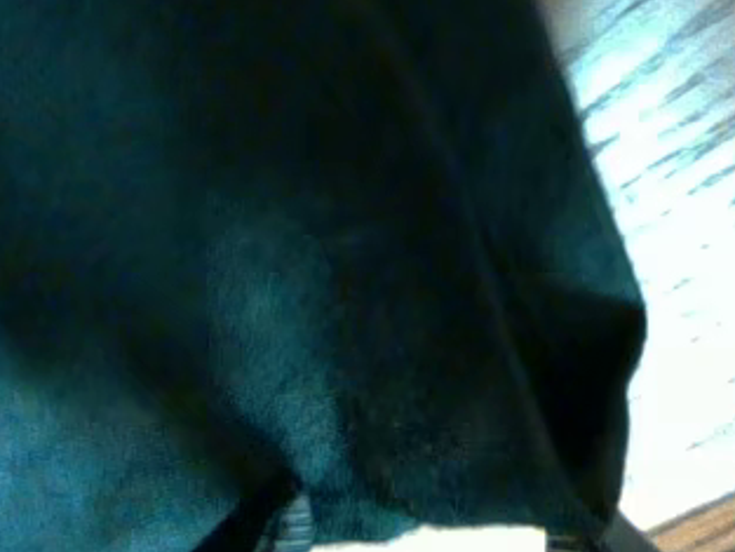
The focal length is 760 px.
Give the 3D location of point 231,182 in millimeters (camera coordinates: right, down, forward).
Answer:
(-12, -9, 72)

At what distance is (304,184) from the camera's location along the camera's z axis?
0.236ft

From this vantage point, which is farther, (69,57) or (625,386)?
(625,386)

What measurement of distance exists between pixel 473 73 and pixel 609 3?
0.013m

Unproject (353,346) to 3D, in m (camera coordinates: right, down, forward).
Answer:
(-0.001, 0.008, 0.084)

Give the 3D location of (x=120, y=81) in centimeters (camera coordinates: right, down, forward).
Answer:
(-2.1, -1.6, 6.5)

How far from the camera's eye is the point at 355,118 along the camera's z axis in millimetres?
67

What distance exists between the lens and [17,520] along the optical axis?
4.19 inches

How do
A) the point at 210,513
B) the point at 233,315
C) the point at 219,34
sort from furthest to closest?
the point at 210,513 → the point at 233,315 → the point at 219,34

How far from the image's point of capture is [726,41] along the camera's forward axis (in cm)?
6.5

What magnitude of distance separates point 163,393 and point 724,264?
0.066m

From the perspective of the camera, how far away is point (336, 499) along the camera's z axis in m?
0.100

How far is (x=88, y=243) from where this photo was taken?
7.6 centimetres

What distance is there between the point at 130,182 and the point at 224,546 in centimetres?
3.5

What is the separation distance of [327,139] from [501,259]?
0.073 ft

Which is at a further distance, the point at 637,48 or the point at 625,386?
the point at 625,386

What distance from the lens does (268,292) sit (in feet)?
0.264

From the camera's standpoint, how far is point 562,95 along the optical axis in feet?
0.221

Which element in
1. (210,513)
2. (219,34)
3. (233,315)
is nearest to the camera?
(219,34)

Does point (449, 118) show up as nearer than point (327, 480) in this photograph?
Yes

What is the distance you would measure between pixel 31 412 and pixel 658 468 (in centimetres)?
8.4

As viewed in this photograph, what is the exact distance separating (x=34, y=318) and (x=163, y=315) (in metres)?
0.013

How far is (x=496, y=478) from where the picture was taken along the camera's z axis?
0.087m
